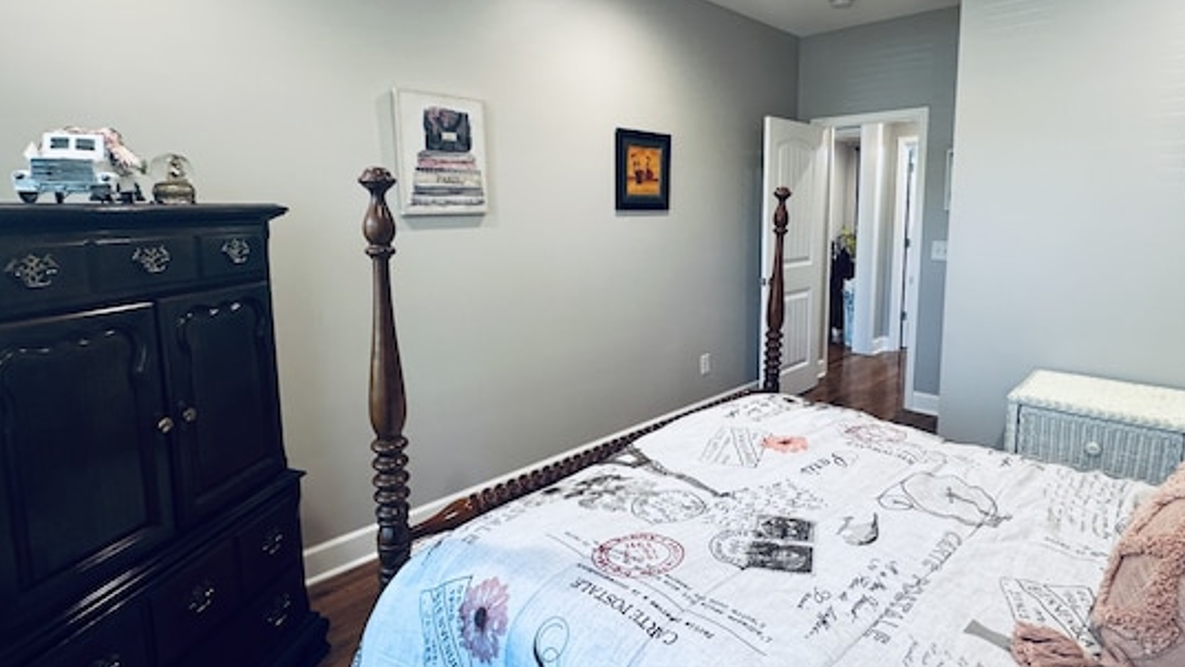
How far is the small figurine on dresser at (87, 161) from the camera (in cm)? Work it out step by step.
Endpoints: (13, 173), (145, 172)
True span: about 30.2 cm
Span in pixels = sqrt((145 - 13)^2 + (173 - 172)^2) = 132 px
Focal length: about 600 px
Distance from the camera = focal length * true span / span in pixels = 600 * 30.2 / 132 = 137.3 cm
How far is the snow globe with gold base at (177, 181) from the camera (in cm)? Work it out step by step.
Endpoints: (174, 153), (174, 204)
True span: about 13.7 cm
Span in pixels = 204 - 153 = 51 px
Distance from the camera = focal length * true span / span in pixels = 600 * 13.7 / 51 = 161.2 cm
